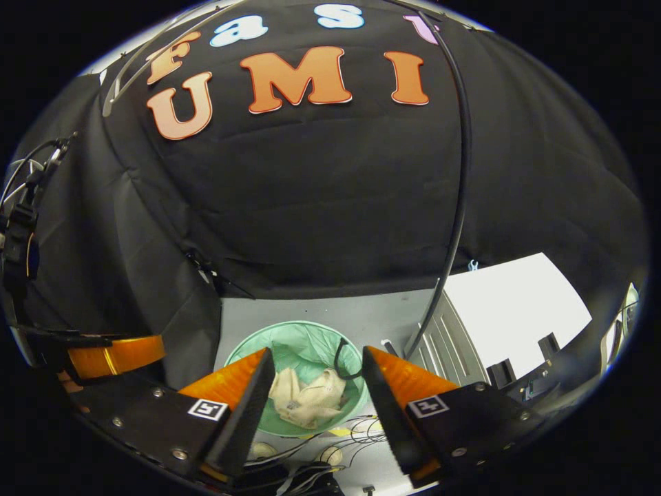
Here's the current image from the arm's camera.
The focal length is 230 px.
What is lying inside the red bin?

The bin is green; it holds crumpled, off-white material.

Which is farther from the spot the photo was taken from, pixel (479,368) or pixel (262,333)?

pixel (262,333)

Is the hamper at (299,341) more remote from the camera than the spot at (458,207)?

yes

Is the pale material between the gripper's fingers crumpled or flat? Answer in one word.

Crumpled

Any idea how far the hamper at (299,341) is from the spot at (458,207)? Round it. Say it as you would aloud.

sixty-one centimetres

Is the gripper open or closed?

The gripper is open, with a gap between its two fingers.

